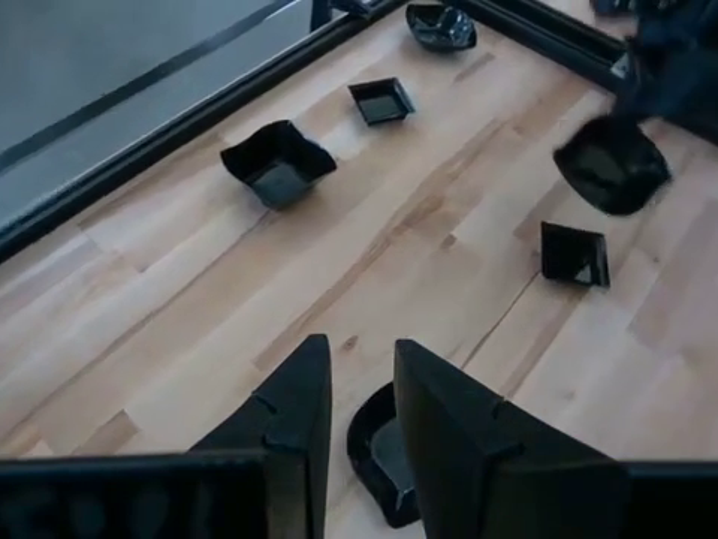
The breadth of the small square plate at (575, 252) is about 6 cm.
Out of the mid-table plate at (373, 449) and the small square plate at (575, 252), closest to the camera is the mid-table plate.
The mid-table plate at (373, 449) and the small square plate at (575, 252) are 27 cm apart.
